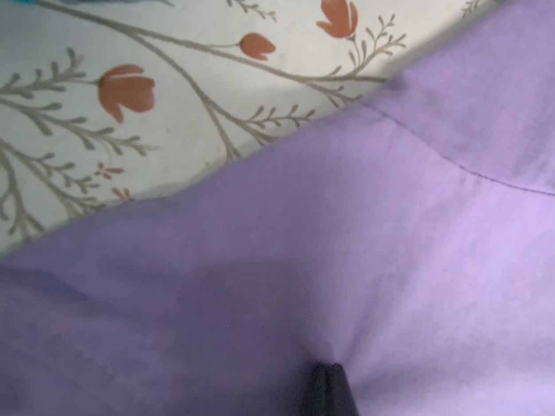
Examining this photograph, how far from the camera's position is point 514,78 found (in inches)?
4.00

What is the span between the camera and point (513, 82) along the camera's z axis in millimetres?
101

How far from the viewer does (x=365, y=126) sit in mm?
100

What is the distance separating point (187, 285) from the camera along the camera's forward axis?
3.67 inches

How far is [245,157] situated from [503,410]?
12.1 cm

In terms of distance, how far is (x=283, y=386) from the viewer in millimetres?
93

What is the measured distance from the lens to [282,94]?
0.336 ft

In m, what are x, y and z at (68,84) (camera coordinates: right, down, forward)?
(-0.058, -0.032, 0.096)

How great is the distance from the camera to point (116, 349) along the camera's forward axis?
0.090 meters

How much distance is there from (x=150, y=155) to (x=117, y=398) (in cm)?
6.5

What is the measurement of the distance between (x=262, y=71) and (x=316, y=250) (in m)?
0.058

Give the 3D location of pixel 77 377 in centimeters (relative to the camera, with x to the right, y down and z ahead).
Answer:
(-5.2, 4.2, 8.9)

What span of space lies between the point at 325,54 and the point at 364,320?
87 mm

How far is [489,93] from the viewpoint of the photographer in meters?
0.101

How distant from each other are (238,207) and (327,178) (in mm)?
30

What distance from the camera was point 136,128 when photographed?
97mm

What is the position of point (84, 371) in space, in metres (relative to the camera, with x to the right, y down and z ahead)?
(-0.051, 0.041, 0.090)
